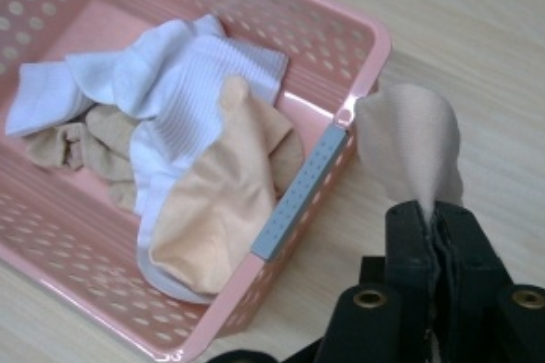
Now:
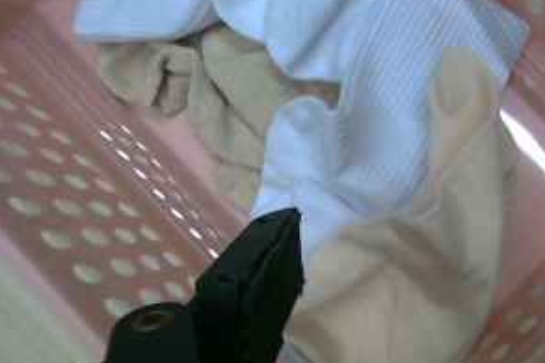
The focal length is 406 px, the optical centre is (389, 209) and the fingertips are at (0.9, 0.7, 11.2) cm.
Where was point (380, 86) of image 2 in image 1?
[192, 108]
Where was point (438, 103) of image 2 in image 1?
[221, 106]
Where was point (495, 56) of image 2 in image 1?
[267, 76]
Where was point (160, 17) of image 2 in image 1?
[56, 110]
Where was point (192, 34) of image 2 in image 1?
[79, 115]
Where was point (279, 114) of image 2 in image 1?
[133, 140]
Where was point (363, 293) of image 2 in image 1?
[209, 232]
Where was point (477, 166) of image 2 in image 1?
[238, 127]
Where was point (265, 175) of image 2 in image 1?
[136, 182]
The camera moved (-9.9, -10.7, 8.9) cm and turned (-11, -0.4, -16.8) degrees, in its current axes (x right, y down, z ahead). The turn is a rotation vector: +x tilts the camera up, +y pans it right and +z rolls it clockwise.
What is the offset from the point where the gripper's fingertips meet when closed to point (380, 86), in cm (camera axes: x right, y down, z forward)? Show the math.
Same point in image 1: (192, 108)
Lens distortion: small
Corrected for the turn = (192, 108) rotated by (11, 0.4, 16.8) degrees = (232, -37)
Shift in x = 232 - 380 = -148 px
Pixels from centre = 232 - 389 = -157 px
Depth = (focal length * move right - pixels from centre * move ahead) / shift = (406 * (-9.9) - (-157) * 8.9) / (-148) = (-4019.4 - (-1397.3)) / (-148) = -2622.1 / (-148) = 17.7 cm
Right of the camera = (x - centre x) * depth / focal length = (380 - 389) * 17.7 / 406 = -0.4 cm
Down from the camera = (y - centre y) * depth / focal length = (86 - 209) * 17.7 / 406 = -5.4 cm
From the fingertips = (right, down, depth) - fingertips = (-0.4, -5.4, 17.7) - (0.9, 0.7, 11.2) = (-1.3, -6.1, 6.5) cm
Between the fingers? no
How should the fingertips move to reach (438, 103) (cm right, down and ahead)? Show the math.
Same point in image 1: (221, 106)
Lens distortion: small
Corrected for the turn = (221, 106) rotated by (11, 0.4, 16.8) degrees = (262, -30)
Shift in x = 262 - 438 = -176 px
Pixels from centre = 262 - 389 = -127 px
Depth = (focal length * move right - pixels from centre * move ahead) / shift = (406 * (-9.9) - (-127) * 8.9) / (-176) = (-4019.4 - (-1130.3)) / (-176) = -2889.1 / (-176) = 16.4 cm
Right of the camera = (x - centre x) * depth / focal length = (438 - 389) * 16.4 / 406 = 2.0 cm
Down from the camera = (y - centre y) * depth / focal length = (103 - 209) * 16.4 / 406 = -4.3 cm
From the fingertips = (right, down, depth) - fingertips = (2.0, -4.3, 16.4) - (0.9, 0.7, 11.2) = (1.1, -5.0, 5.2) cm
Between the fingers? no
